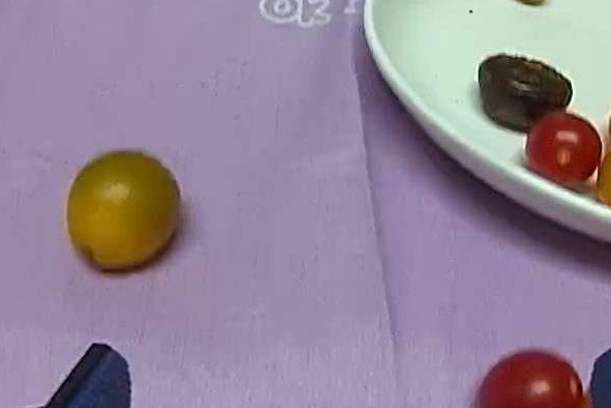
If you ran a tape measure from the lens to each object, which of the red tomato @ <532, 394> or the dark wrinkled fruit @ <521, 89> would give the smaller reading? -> the red tomato
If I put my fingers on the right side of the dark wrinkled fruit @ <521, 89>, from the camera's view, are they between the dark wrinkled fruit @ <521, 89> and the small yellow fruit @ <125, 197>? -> no
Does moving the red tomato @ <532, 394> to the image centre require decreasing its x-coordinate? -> yes
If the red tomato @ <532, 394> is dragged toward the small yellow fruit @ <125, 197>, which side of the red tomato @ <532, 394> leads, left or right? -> left
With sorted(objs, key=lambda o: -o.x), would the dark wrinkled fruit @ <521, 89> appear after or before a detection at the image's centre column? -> before
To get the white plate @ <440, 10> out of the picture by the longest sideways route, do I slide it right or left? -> left
